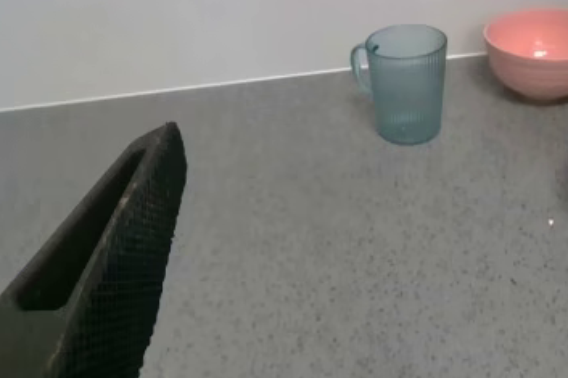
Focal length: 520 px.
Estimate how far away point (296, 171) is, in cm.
56.2
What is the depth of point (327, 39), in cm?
72.0
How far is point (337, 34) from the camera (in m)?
0.72
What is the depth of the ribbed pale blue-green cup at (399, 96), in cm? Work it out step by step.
True span ≈ 13.0 cm
Edge pixels: (399, 26), (399, 143)
Apparent span = 143 - 26 = 117 px
Distance = focal length * true span / apparent span = 520 * 13.0 / 117 = 57.8 cm
